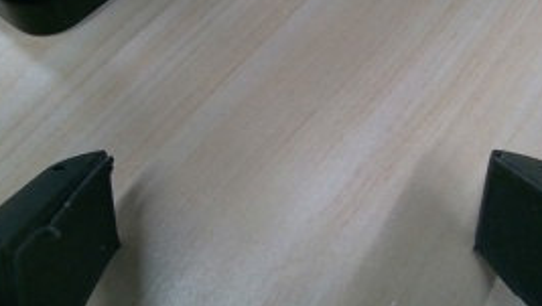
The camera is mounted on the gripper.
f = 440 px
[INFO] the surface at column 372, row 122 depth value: 11.8 centimeters.
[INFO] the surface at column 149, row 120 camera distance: 11.5 centimeters.
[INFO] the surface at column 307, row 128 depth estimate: 11.6 centimeters.
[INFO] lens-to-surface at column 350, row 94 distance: 12.2 centimeters.
